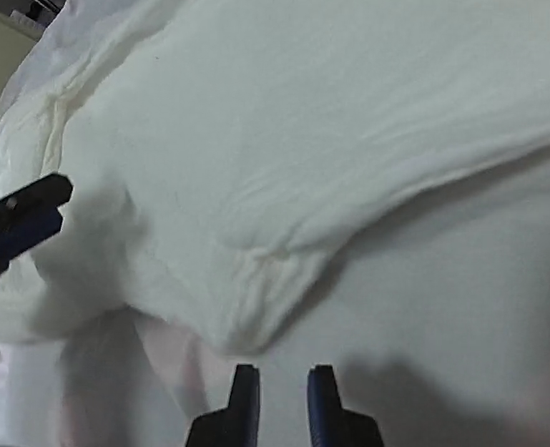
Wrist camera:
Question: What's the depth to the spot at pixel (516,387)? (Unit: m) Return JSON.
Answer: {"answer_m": 0.113}

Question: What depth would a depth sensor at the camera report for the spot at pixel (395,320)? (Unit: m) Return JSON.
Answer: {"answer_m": 0.147}

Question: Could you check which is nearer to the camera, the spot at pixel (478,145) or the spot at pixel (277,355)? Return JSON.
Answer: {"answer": "spot at pixel (478,145)"}

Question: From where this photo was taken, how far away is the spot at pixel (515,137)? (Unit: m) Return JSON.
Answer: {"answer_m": 0.136}

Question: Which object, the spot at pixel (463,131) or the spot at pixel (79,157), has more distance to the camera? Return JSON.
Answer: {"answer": "spot at pixel (79,157)"}

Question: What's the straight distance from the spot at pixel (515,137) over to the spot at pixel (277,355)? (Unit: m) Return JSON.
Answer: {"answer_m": 0.123}

